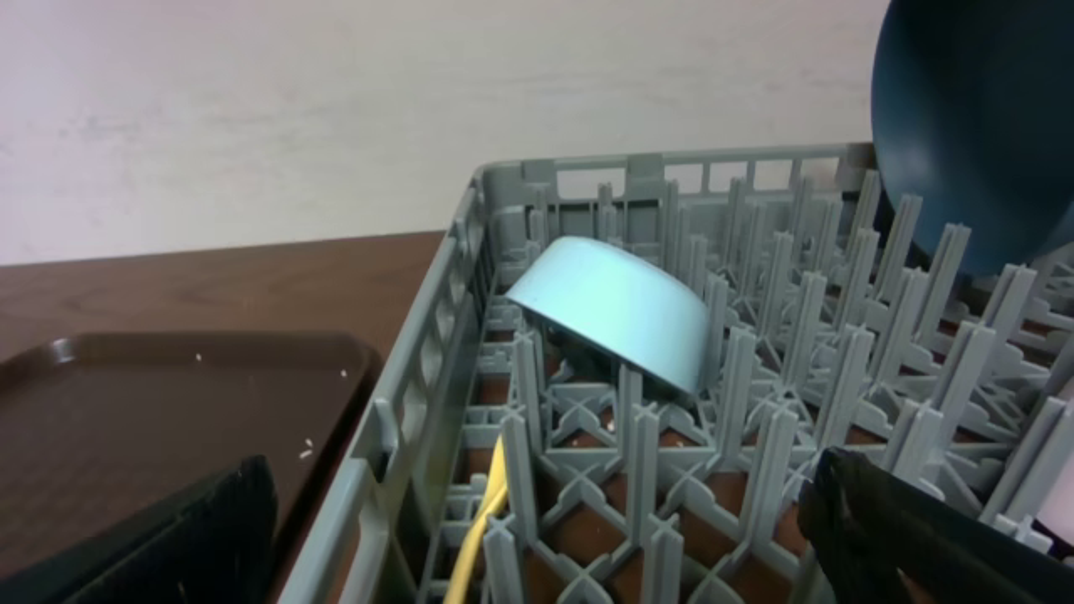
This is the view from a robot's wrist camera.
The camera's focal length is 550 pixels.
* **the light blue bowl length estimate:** 9.7 cm
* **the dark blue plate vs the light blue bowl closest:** the light blue bowl
